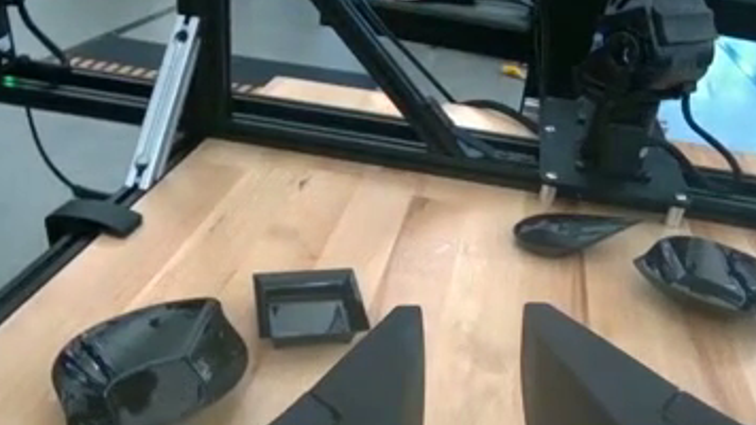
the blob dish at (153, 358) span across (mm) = 88
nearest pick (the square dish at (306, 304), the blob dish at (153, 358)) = blob dish
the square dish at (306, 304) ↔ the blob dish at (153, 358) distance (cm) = 10
